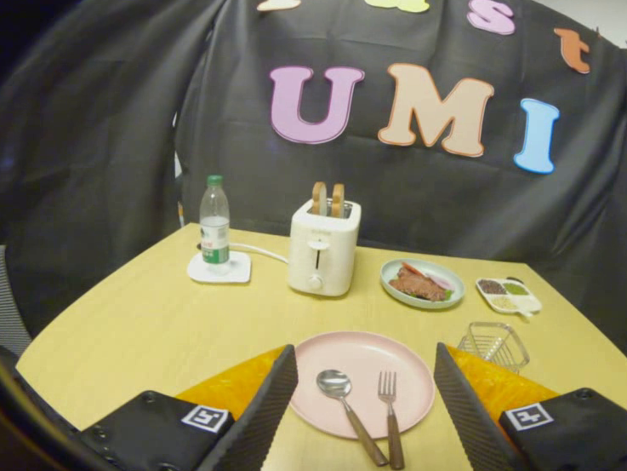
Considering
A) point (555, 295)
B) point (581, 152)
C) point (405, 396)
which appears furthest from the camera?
point (581, 152)

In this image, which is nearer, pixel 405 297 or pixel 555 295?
pixel 405 297

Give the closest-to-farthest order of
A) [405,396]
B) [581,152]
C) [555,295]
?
1. [405,396]
2. [555,295]
3. [581,152]

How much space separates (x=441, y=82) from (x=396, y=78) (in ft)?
0.49

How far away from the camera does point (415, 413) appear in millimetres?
256

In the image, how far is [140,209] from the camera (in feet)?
2.78

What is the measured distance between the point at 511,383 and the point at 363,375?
296 millimetres

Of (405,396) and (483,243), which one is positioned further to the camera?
(483,243)

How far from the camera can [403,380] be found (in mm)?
318

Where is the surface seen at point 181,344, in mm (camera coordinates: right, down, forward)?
(-212, 184, 364)

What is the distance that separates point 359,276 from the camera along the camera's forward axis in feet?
2.07

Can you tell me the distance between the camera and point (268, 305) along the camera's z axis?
493mm

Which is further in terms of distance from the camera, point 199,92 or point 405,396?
point 199,92

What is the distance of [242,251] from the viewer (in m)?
0.70

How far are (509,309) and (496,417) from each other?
0.58m

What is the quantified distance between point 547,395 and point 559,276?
3.711 feet

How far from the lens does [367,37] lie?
67.8cm

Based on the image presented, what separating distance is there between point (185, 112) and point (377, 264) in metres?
0.88

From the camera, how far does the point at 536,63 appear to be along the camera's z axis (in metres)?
0.57

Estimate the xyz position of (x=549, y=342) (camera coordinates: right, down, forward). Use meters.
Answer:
(0.459, 0.255, 0.371)

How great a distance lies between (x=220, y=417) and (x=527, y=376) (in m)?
0.47

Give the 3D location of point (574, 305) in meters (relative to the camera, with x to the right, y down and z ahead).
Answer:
(1.044, 0.336, 0.729)

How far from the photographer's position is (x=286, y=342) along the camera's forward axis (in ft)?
1.31
